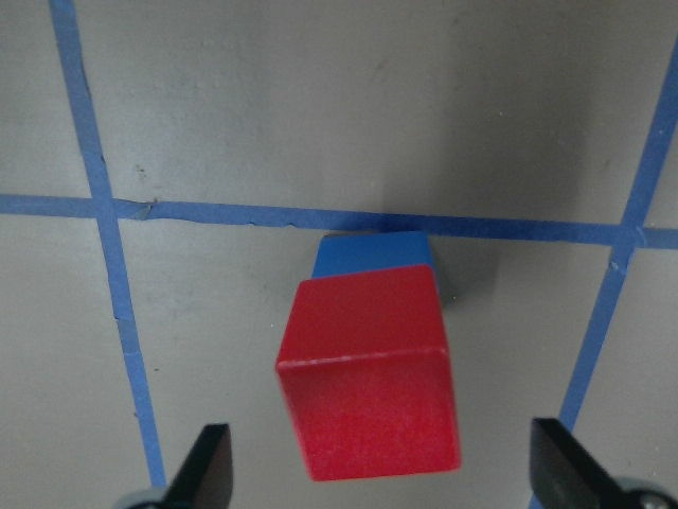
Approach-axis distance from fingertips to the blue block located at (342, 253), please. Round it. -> About 0.05 m.
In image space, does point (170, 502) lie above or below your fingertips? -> Below.
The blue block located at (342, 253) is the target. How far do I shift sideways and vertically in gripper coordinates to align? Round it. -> Left by 0.01 m and up by 0.05 m.
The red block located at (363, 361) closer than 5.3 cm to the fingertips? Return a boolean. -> True
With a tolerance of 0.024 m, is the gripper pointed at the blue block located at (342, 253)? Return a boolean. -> False
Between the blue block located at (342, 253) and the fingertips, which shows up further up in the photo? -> The blue block located at (342, 253).
